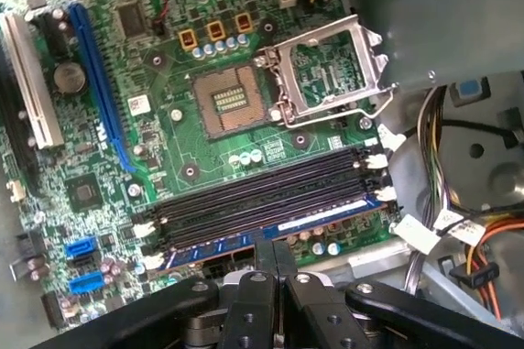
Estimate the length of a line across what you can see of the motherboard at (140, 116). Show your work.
Physical size ≈ 24.6 cm
Opposite edges: (1, 154), (374, 54)
Size in the image = √((374 − 1)² + (154 − 54)²) = 386 px
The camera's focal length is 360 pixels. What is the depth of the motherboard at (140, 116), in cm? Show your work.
Depth = focal length × physical size / size in the image = 360 × 24.6 / 386 = 22.9 cm
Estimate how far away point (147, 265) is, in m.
0.223
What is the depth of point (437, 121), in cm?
22.7
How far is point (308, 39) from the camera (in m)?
0.219
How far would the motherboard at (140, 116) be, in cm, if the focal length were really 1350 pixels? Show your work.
Depth = focal length × physical size / size in the image = 1350 × 24.6 / 386 = 86.0 cm
